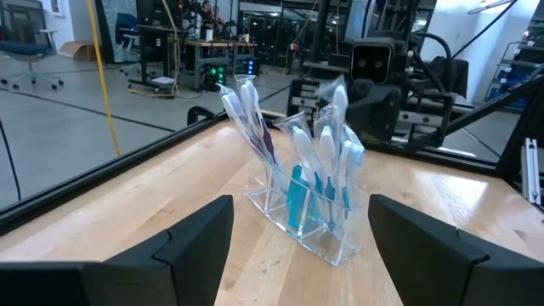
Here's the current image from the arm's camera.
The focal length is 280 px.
Of the spot at pixel (468, 133) and the spot at pixel (228, 16), the more distant from the viewpoint is the spot at pixel (228, 16).
Between the spot at pixel (196, 65) and the spot at pixel (522, 92), the lens is nearest to the spot at pixel (522, 92).
The spot at pixel (220, 181) and the spot at pixel (104, 146) differ in depth, and the closer of them is the spot at pixel (220, 181).
